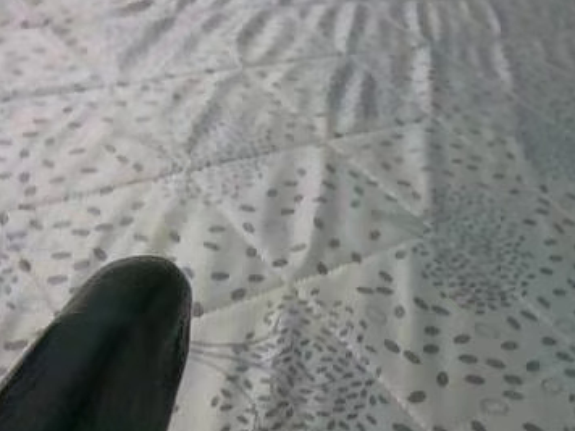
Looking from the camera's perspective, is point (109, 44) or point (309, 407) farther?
point (109, 44)

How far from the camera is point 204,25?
53.3 centimetres

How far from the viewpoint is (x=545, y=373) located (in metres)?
0.286

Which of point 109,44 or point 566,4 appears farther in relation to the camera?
point 566,4

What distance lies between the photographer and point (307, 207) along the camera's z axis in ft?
1.186

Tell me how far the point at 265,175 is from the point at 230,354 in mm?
135

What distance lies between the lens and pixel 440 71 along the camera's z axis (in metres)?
0.532

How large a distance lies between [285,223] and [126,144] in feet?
0.350

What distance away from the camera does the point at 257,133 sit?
41.6cm

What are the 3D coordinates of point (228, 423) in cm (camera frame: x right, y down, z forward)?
(-2.2, 7.9, 24.6)

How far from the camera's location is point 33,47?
0.462 meters

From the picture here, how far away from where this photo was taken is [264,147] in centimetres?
40.3

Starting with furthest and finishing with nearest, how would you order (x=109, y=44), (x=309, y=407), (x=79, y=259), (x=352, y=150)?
1. (x=109, y=44)
2. (x=352, y=150)
3. (x=79, y=259)
4. (x=309, y=407)

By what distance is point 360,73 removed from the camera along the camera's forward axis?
1.657ft

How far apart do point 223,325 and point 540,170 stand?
0.849ft

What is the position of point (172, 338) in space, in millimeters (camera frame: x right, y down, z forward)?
(-16, 17, 93)

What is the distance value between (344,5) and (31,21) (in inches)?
10.59

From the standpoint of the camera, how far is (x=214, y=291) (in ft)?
0.988

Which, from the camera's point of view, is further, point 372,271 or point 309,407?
point 372,271

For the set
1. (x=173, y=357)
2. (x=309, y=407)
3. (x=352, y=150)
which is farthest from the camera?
(x=352, y=150)

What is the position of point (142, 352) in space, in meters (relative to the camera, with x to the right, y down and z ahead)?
(-0.017, 0.017, 0.081)

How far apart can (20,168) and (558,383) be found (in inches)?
11.33

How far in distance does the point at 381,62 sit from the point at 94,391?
19.27 inches
